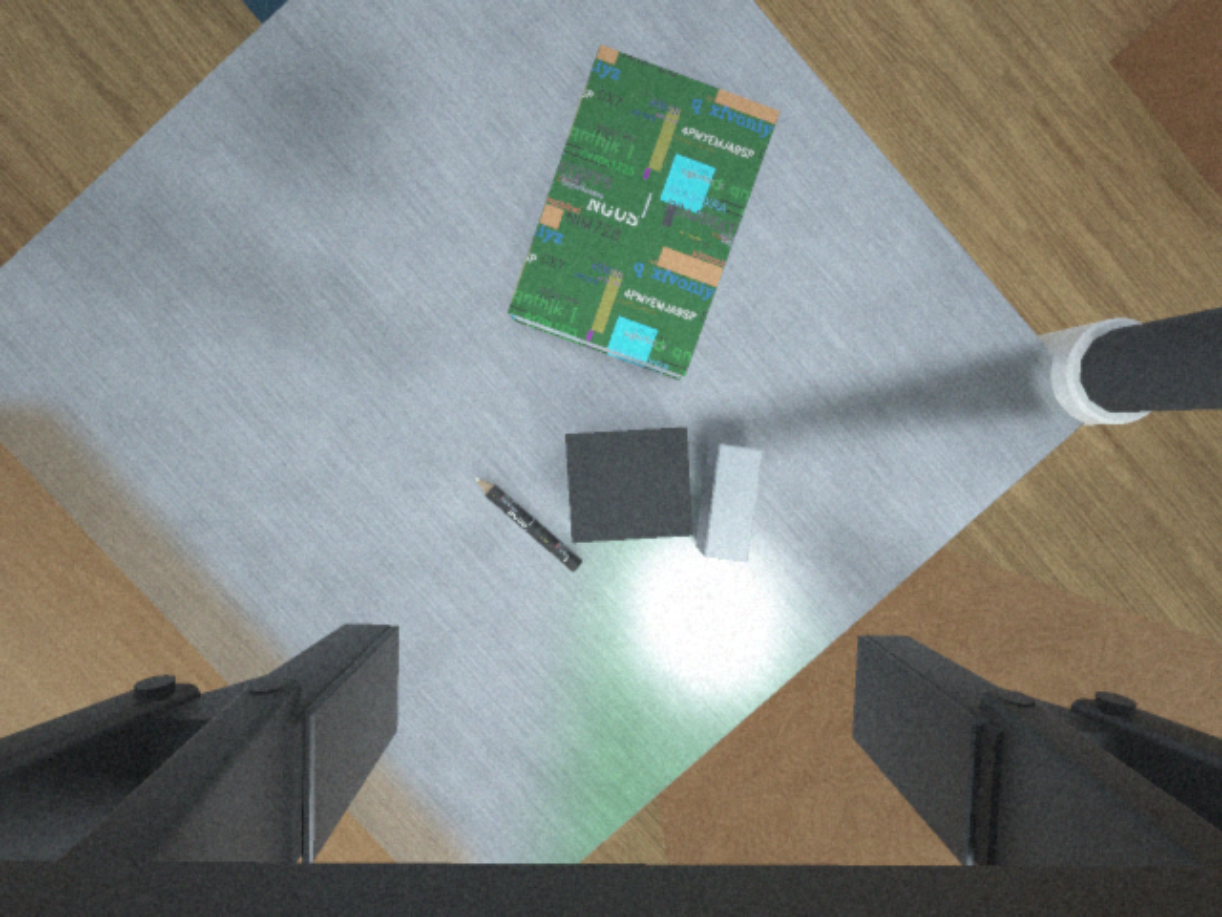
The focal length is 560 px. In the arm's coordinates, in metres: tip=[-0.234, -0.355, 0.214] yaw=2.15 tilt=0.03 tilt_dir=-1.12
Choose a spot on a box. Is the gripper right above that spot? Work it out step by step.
Box: pixel (629, 484)
Going straight down, the gripper lands at: (613, 504)
Offset right in the picture ~ 0.010 m
Offset up in the picture ~ 0.016 m
Picture right, in the arm's axes = (cos(yaw), sin(yaw)) = (cos(2.15), sin(2.15)) = (-0.547, 0.837)
Picture up, in the arm's axes = (-sin(yaw), cos(yaw)) = (-0.837, -0.547)
Move = offset right * picture right + offset up * picture up = 0.010 * (-0.547, 0.837) + 0.016 * (-0.837, -0.547) = (-0.019, 0.000) m
Target = tip + move = (-0.234, -0.355) + (-0.019, 0.000) = (-0.253, -0.355) m
Length of the move = sqrt((-0.019)**2 + 0.000**2) = 0.019 m
Lined up (within 0.02 m)? 0.019 < 0.02, so yes
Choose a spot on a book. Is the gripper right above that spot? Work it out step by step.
Book: pixel (642, 213)
Going straight down, the gripper lands at: (613, 504)
Offset right in the picture ~ 0.015 m
Offset up in the picture ~ 0.231 m
Picture right, in the arm's axes = (cos(yaw), sin(yaw)) = (cos(2.15), sin(2.15)) = (-0.547, 0.837)
Picture up, in the arm's axes = (-sin(yaw), cos(yaw)) = (-0.837, -0.547)
Move = offset right * picture right + offset up * picture up = 0.015 * (-0.547, 0.837) + 0.231 * (-0.837, -0.547) = (-0.202, -0.114) m
Target = tip + move = (-0.234, -0.355) + (-0.202, -0.114) = (-0.436, -0.469) m
Length of the move = sqrt((-0.202)**2 + (-0.114)**2) = 0.232 m
Lined up (within 0.02 m)? 0.232 >= 0.02, so no
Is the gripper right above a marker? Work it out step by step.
Marker: pixel (529, 526)
Going straight down, the gripper lands at: (613, 504)
Offset right in the picture ~ -0.070 m
Offset up in the picture ~ -0.031 m
Picture right, in the arm's axes = (cos(yaw), sin(yaw)) = (cos(2.15), sin(2.15)) = (-0.547, 0.837)
Picture up, in the arm's axes = (-sin(yaw), cos(yaw)) = (-0.837, -0.547)
Move = offset right * picture right + offset up * picture up = -0.070 * (-0.547, 0.837) + (-0.031) * (-0.837, -0.547) = (0.064, -0.042) m
Target = tip + move = (-0.234, -0.355) + (0.064, -0.042) = (-0.170, -0.397) m
Length of the move = sqrt(0.064**2 + (-0.042)**2) = 0.077 m
Lined up (within 0.02 m)? 0.077 >= 0.02, so no
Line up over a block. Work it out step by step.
Block: pixel (728, 501)
Going straight down, the gripper lands at: (613, 504)
Offset right in the picture ~ 0.093 m
Offset up in the picture ~ 0.001 m
Picture right, in the arm's axes = (cos(yaw), sin(yaw)) = (cos(2.15), sin(2.15)) = (-0.547, 0.837)
Picture up, in the arm's axes = (-sin(yaw), cos(yaw)) = (-0.837, -0.547)
Move = offset right * picture right + offset up * picture up = 0.093 * (-0.547, 0.837) + 0.001 * (-0.837, -0.547) = (-0.052, 0.077) m
Target = tip + move = (-0.234, -0.355) + (-0.052, 0.077) = (-0.286, -0.278) m
Length of the move = sqrt((-0.052)**2 + 0.077**2) = 0.093 m
Lined up to begin with (within 0.02 m)? 0.093 >= 0.02, so no
